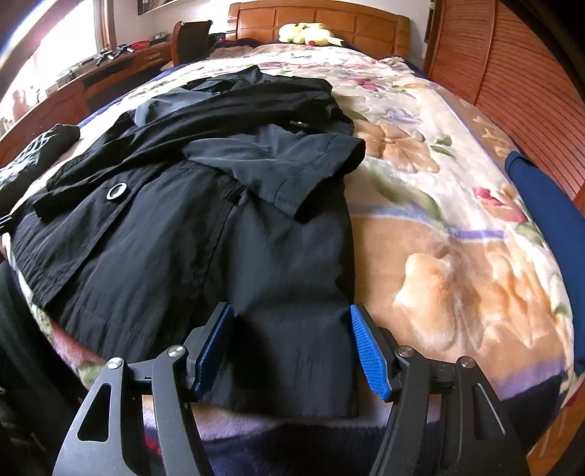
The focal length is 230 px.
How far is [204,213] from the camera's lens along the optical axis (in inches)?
6.36

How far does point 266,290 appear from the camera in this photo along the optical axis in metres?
0.13

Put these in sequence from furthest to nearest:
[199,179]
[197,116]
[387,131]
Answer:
[387,131], [197,116], [199,179]

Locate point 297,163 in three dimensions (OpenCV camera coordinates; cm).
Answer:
(0.5, -7.1, 18.3)

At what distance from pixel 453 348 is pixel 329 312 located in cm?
8.7

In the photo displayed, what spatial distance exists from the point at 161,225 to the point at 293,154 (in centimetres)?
13.1

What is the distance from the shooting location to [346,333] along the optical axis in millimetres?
111

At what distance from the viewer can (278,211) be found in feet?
0.54

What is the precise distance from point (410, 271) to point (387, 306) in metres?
0.03

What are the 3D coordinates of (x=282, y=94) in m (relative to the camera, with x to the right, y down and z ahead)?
(-0.014, -0.246, 0.309)

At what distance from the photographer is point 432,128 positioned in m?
0.36

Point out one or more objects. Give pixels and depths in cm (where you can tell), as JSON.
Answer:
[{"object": "window", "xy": [55, 66]}, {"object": "black coat", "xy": [205, 219], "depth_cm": 15.9}, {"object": "bed", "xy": [456, 256], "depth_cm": 15.9}]

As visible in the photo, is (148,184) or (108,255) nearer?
(108,255)

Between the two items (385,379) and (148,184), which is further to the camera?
(148,184)

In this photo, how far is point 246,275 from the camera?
0.14 m

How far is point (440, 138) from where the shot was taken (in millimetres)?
334

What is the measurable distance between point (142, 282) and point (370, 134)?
0.34 meters

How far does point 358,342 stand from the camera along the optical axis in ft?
0.33
